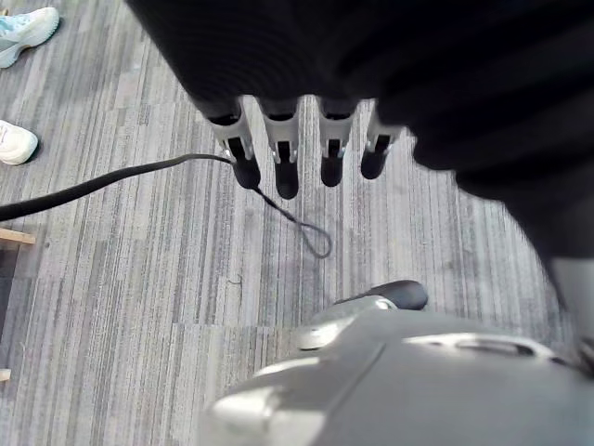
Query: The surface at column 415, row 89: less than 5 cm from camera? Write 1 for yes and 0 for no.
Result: 0
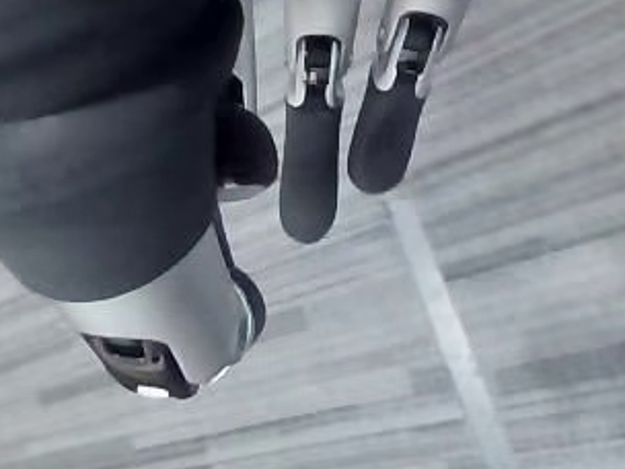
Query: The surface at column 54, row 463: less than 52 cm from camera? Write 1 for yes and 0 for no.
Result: 0
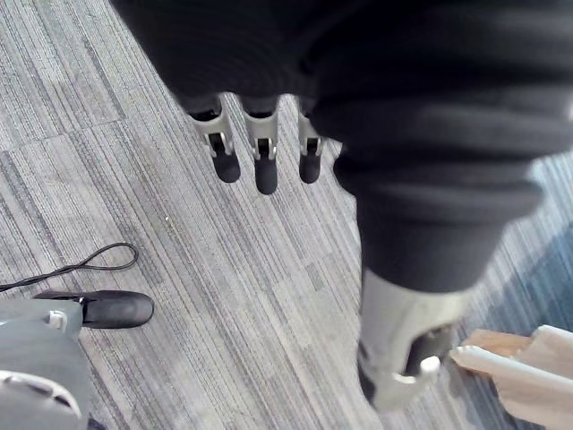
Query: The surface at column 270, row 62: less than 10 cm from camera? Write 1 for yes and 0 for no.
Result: 1
